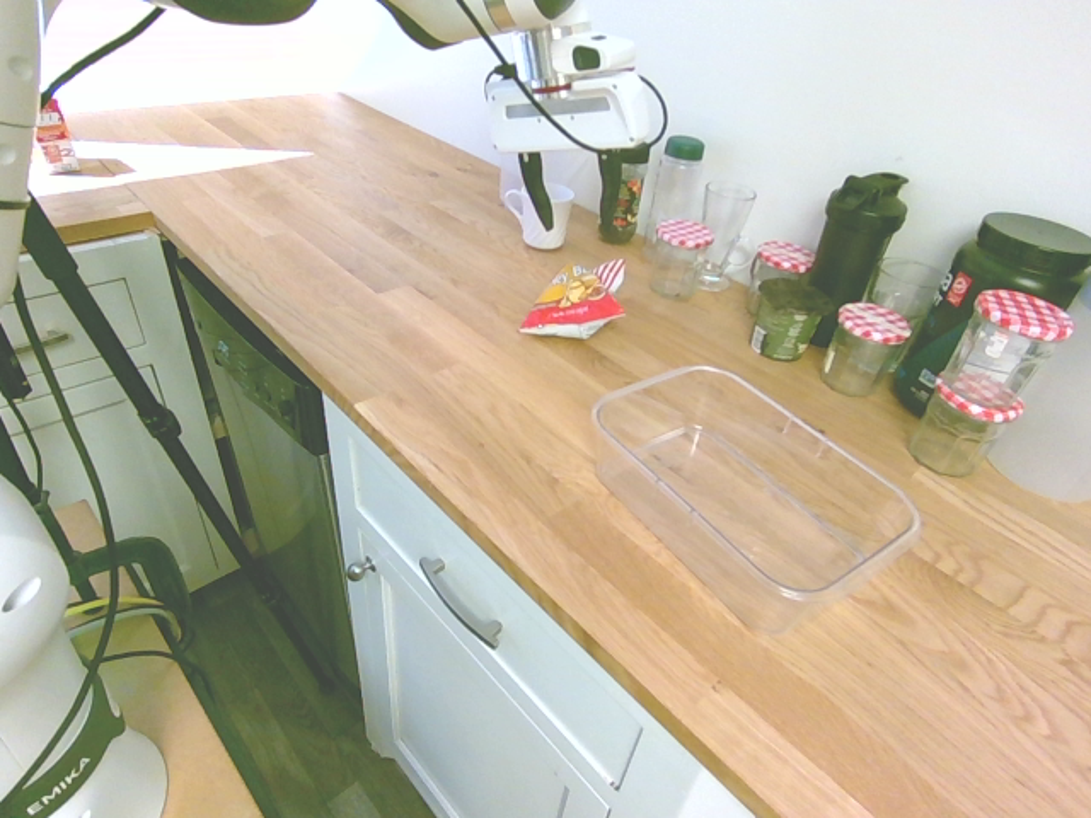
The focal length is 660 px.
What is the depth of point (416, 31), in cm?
64.3
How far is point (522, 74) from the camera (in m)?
0.722
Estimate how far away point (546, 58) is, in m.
0.692
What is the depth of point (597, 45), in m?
0.672
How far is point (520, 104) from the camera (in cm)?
76.6
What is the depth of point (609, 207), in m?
0.778
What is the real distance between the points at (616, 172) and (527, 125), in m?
0.119
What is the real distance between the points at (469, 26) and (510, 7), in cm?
5.0
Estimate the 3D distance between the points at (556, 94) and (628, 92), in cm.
9.1
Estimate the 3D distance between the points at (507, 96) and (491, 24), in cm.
14.2
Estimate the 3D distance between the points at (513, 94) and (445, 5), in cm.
15.8
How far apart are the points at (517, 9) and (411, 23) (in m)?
0.108
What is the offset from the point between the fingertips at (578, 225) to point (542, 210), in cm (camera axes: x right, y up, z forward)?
-4.5, 2.1, 0.4
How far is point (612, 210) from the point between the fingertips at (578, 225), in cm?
5.5
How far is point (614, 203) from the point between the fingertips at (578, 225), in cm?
5.9
